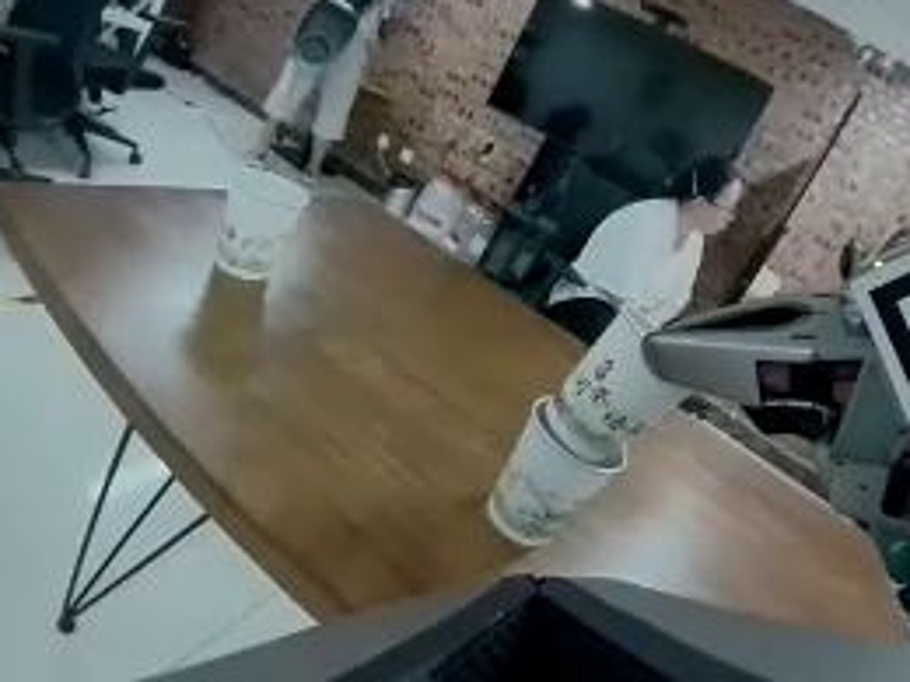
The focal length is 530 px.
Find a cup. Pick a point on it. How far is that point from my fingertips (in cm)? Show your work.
Where the fingertips would meet: pixel (571, 543), depth ≈ 11.0 cm
Cup: pixel (544, 484), depth ≈ 33.1 cm
Forward = object depth - fingertip depth = 33.1 - 11.0 = 22.1 cm
Right of the fingertips ≈ -0.2 cm
Down from the fingertips ≈ 6.6 cm
Straight-line distance = √(forward² + right² + down²) = √(22.1² + (-0.2)² + 6.6²) = 23.1 cm
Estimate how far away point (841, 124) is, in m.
1.70
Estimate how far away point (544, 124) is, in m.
2.47
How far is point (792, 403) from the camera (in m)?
0.24
